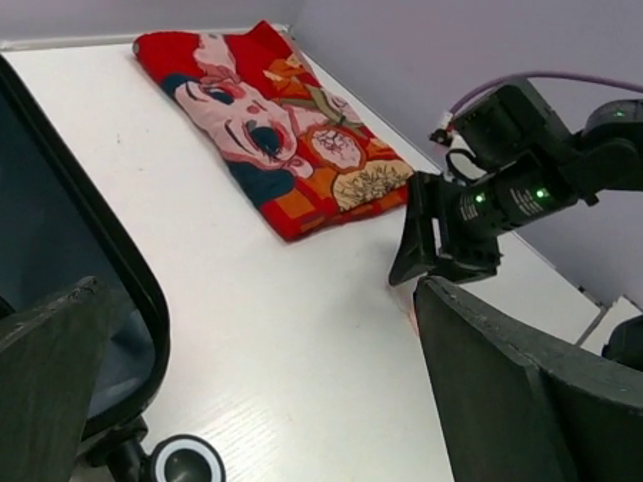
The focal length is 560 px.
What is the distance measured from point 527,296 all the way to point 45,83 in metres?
0.675

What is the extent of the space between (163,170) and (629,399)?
620 mm

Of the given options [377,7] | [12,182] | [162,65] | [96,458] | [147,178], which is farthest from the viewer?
[377,7]

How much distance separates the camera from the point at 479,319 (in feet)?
0.358

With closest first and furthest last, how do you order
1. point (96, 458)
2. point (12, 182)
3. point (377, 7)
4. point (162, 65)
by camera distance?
1. point (96, 458)
2. point (12, 182)
3. point (162, 65)
4. point (377, 7)

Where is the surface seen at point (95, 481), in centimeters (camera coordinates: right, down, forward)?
(-15.9, 16.8, 38.5)

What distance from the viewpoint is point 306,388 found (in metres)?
0.515

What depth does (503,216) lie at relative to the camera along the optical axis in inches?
20.30

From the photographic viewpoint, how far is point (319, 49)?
1.065 metres

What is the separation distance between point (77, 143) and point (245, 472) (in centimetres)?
40.0

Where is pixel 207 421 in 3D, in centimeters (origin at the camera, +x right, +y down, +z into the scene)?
(-9.3, 14.6, 45.4)

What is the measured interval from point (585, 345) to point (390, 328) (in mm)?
285

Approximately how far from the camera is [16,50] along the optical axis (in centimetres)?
69.7

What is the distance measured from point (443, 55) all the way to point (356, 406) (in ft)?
2.023

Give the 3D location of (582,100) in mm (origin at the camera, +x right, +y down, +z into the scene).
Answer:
(365, -197, 800)

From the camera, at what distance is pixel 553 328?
736 mm

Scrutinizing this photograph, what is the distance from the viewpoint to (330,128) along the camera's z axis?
80.8 centimetres

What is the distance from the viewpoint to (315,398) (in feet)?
1.679

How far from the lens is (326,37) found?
1047mm

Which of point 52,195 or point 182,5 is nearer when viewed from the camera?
point 52,195

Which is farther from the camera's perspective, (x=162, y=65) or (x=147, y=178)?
(x=162, y=65)

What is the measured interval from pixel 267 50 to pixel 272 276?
45.6 cm

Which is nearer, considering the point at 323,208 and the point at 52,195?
the point at 52,195
